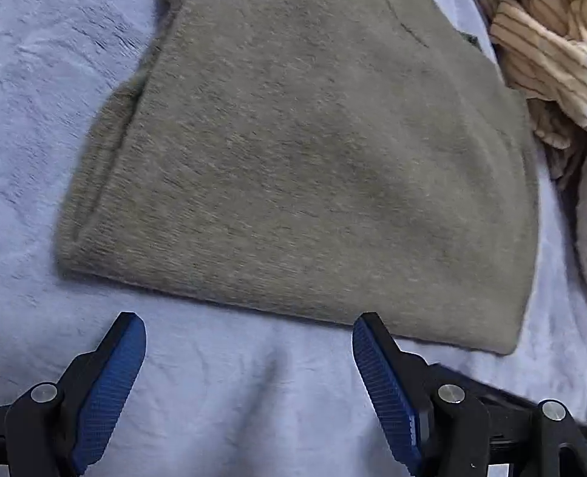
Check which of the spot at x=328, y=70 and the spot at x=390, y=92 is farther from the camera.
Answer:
Farther: the spot at x=390, y=92
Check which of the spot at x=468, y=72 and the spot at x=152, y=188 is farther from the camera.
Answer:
Farther: the spot at x=468, y=72
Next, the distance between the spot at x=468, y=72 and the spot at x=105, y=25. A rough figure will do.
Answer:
My estimate is 32 centimeters.
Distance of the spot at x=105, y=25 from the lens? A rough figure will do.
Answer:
It's 13 centimeters away.
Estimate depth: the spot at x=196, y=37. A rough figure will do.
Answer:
It's roughly 13 centimeters from the lens.
